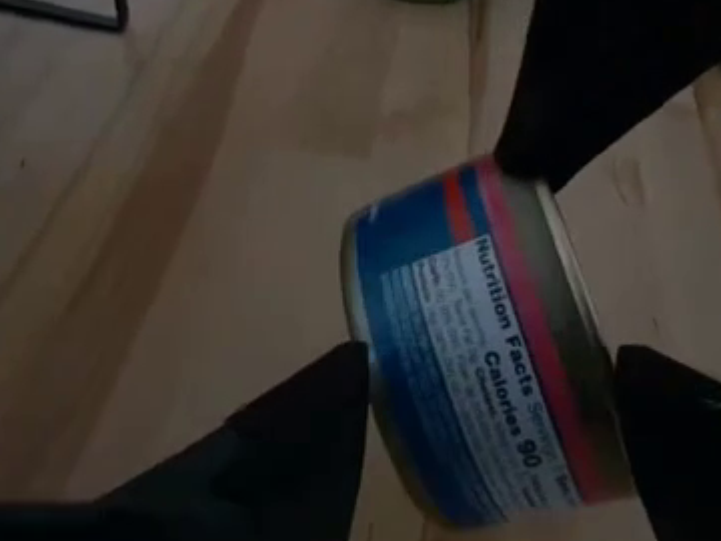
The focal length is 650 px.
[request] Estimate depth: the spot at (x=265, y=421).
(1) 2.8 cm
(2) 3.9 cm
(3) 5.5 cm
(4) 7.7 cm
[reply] 4
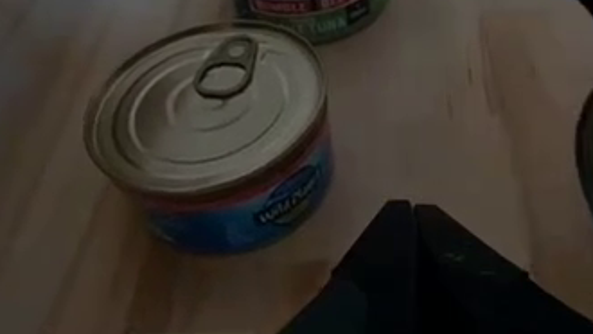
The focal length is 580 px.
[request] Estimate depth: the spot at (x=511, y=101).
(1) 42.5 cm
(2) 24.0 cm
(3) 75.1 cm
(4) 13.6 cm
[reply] 2
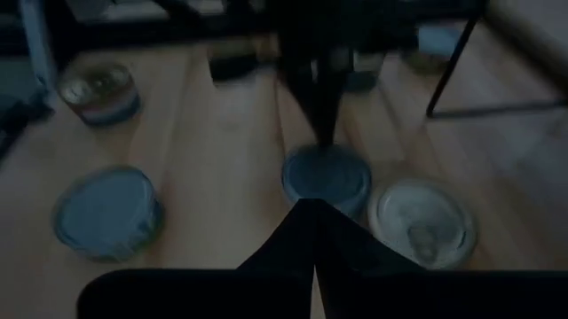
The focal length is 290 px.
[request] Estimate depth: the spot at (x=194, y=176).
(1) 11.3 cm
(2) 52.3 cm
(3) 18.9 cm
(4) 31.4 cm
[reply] 4
